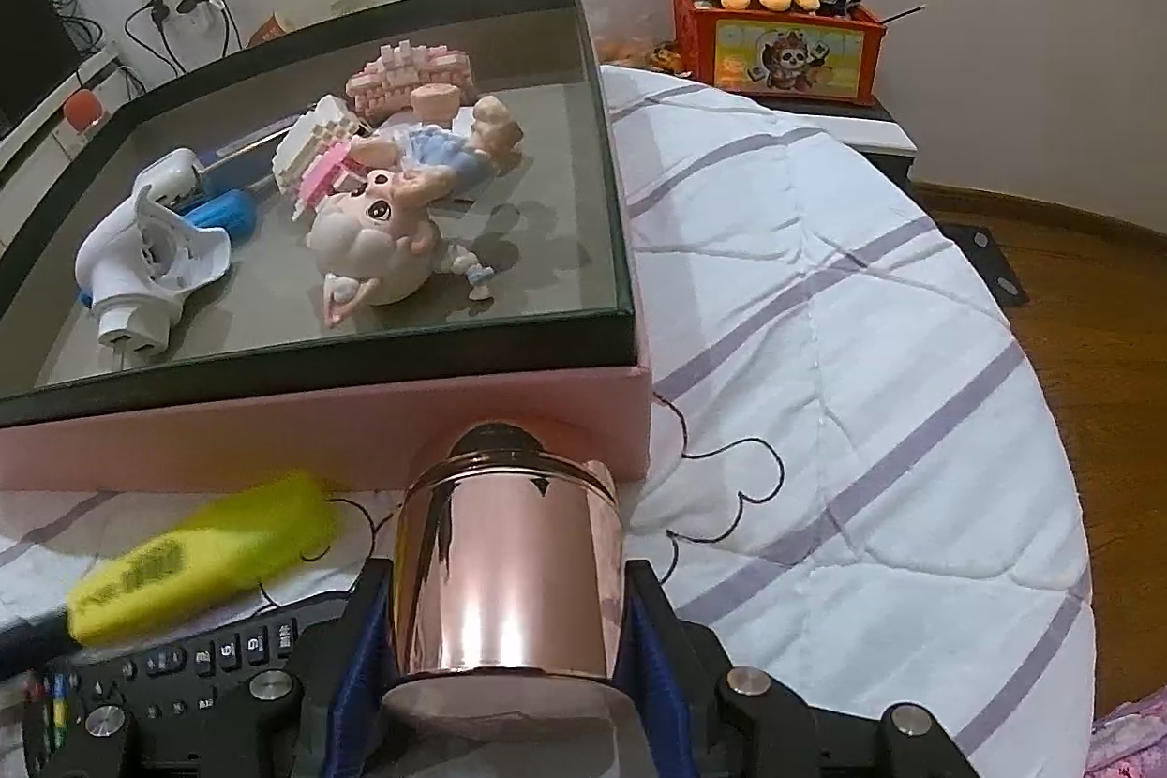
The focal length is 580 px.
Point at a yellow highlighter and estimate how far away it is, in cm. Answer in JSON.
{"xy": [242, 539], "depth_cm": 14.0}
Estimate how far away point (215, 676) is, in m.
0.12
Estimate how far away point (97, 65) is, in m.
0.80
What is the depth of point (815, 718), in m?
0.07
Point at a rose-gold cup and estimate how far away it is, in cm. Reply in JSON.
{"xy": [507, 593], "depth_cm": 8.7}
